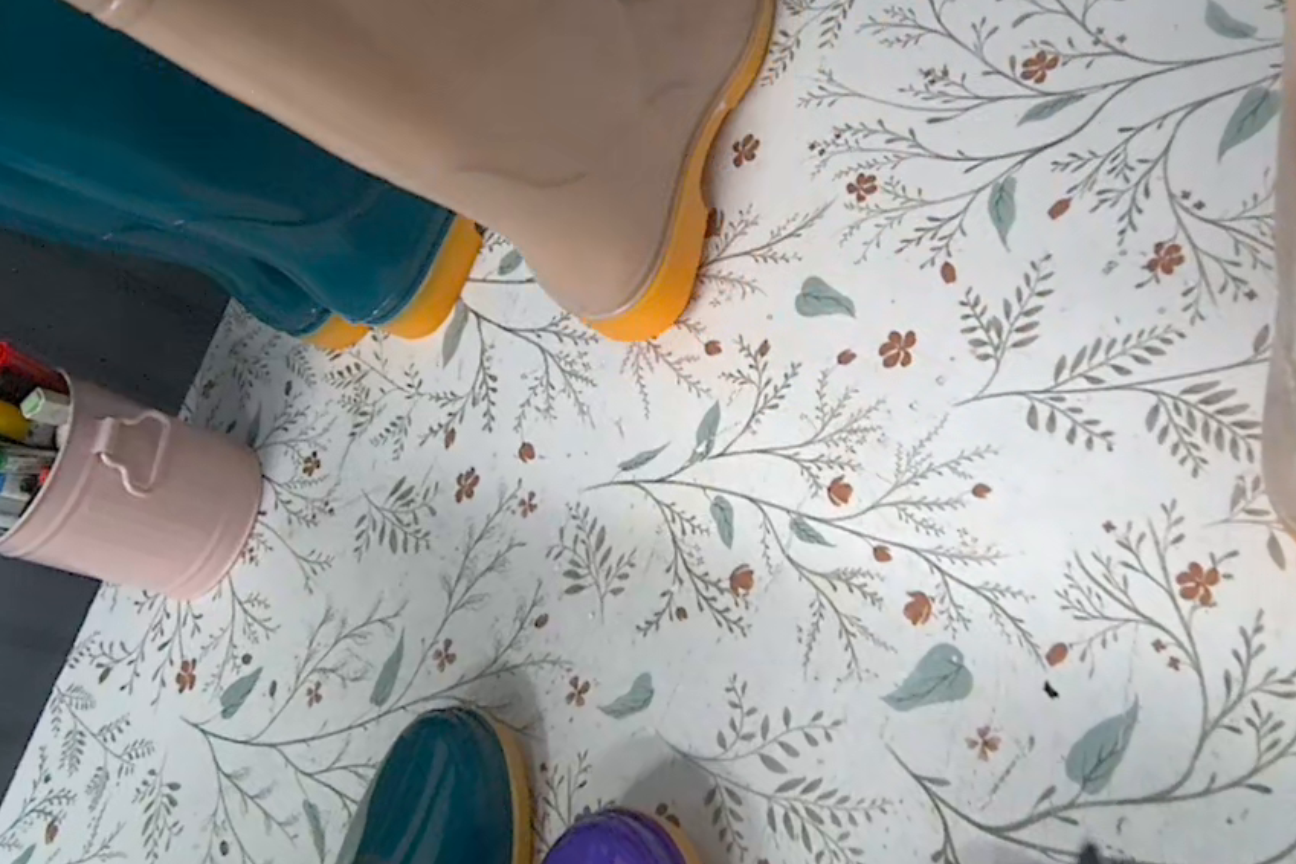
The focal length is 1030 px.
Of the right or left border of the picture, which does the dark teal rain boot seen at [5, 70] sit away from?
=> Right
Would nudging the camera rightward bring the dark teal rain boot closer to the middle of the view?
=> No
